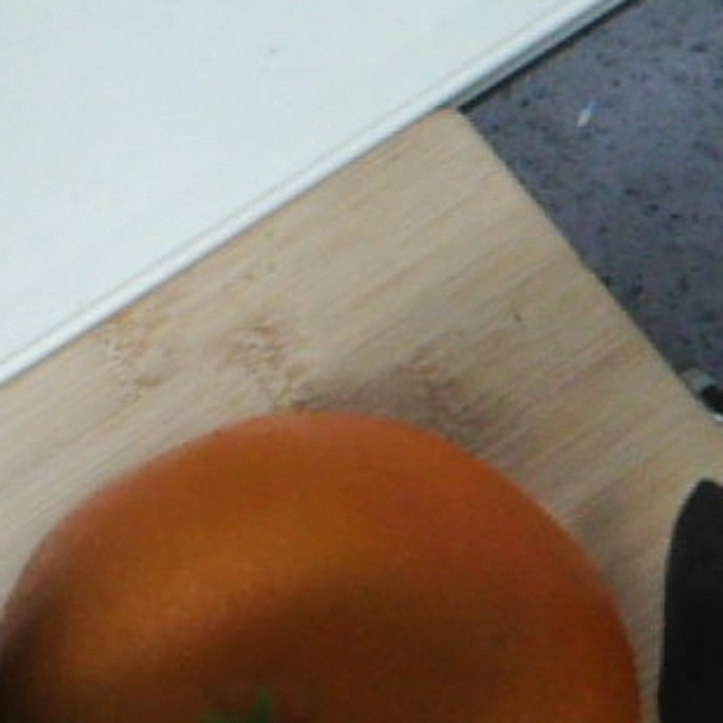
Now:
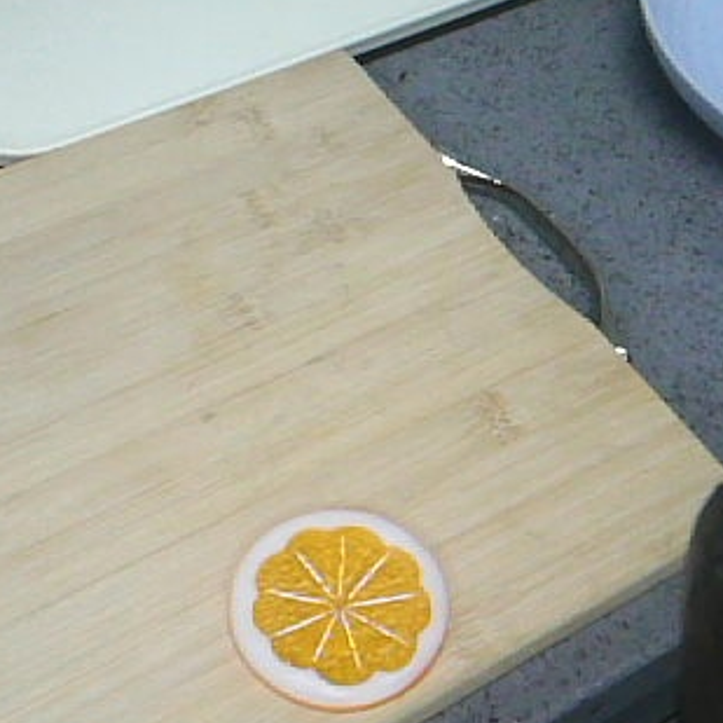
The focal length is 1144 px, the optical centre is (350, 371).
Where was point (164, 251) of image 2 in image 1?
out of view
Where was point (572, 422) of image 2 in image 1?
out of view
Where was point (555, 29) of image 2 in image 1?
out of view
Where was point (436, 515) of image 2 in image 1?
out of view
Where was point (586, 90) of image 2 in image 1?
out of view
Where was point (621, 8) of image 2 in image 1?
out of view
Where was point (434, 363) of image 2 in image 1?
out of view
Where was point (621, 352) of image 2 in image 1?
out of view
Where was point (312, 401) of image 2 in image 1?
out of view
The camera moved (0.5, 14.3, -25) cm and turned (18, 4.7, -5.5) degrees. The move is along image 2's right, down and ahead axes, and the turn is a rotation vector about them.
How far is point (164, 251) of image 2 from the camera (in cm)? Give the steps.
In image 1: out of view, so can't triangulate
Depth by eye ≈ 38.4 cm
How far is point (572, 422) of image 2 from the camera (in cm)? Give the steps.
In image 1: out of view, so can't triangulate
Depth by eye ≈ 34.4 cm
